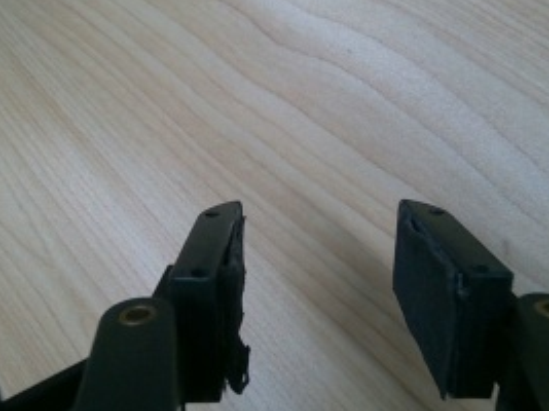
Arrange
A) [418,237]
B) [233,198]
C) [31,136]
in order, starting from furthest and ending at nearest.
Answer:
[31,136] > [233,198] > [418,237]

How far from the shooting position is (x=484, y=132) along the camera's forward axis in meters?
0.13

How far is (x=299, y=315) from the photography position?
5.21 inches

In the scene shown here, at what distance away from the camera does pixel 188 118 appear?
0.15m

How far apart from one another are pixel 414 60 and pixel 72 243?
0.13 metres

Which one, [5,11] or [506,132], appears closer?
[506,132]

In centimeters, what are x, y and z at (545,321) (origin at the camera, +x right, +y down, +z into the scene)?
(3.9, 1.7, 6.4)

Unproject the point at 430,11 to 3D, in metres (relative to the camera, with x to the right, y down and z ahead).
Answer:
(0.050, -0.062, 0.142)

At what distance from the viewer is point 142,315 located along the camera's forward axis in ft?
0.23

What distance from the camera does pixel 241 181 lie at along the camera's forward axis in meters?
0.14

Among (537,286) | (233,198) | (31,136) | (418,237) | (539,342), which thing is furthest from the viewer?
(31,136)

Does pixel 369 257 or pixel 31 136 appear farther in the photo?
pixel 31 136

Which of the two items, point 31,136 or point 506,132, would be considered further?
point 31,136

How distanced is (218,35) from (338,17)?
0.136 feet

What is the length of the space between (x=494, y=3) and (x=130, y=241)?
0.14 m

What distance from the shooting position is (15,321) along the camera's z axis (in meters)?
0.15

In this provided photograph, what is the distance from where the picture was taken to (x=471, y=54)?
13.6 cm

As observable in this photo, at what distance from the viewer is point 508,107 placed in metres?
0.13

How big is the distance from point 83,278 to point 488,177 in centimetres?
13.1

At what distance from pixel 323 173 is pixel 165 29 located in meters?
0.08

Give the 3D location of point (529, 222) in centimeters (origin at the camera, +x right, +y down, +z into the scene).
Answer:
(7.2, 0.5, 12.4)

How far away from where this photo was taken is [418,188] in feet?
0.43
